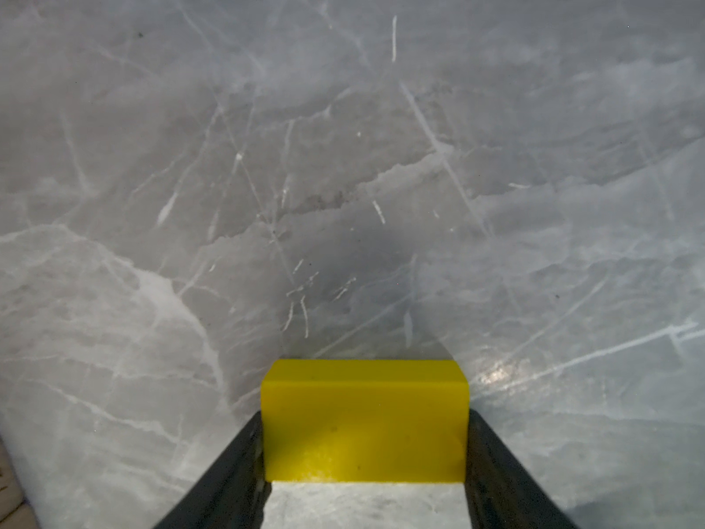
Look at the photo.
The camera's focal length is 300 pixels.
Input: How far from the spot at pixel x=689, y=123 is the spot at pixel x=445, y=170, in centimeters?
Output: 7.5 cm.
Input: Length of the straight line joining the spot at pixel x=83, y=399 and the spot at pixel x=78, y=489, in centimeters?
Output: 3.3 cm.
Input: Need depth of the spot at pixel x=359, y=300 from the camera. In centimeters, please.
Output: 9.8 cm.
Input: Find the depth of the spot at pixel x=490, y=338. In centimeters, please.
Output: 9.7 cm.
